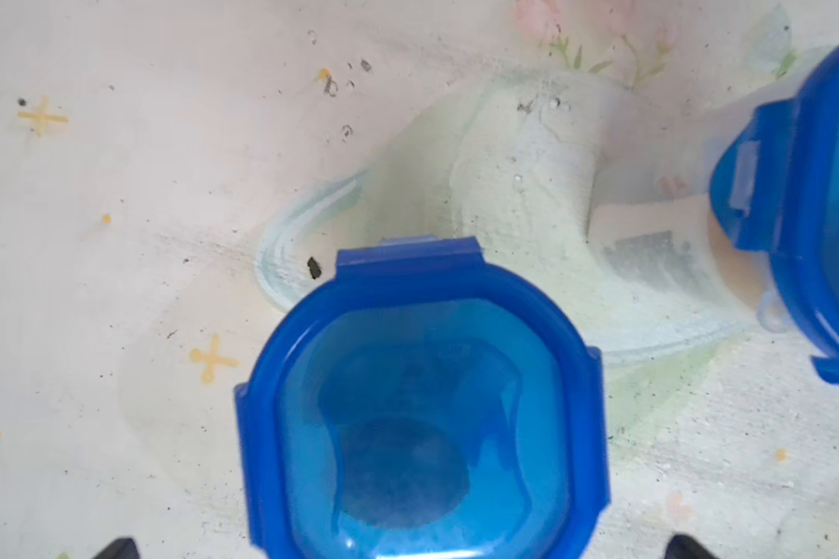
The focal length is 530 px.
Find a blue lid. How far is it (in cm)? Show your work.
Location: (421, 410)
Endpoints: (242, 456), (603, 417)
Size in pixels = sqrt((603 - 242)^2 + (456 - 417)^2) = 363 px
True size: about 8.1 cm
Depth = focal length * true size / size in pixels = 530 * 8.1 / 363 = 11.8 cm
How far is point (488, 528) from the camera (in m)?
0.122
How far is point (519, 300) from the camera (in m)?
0.117
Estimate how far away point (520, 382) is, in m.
0.120
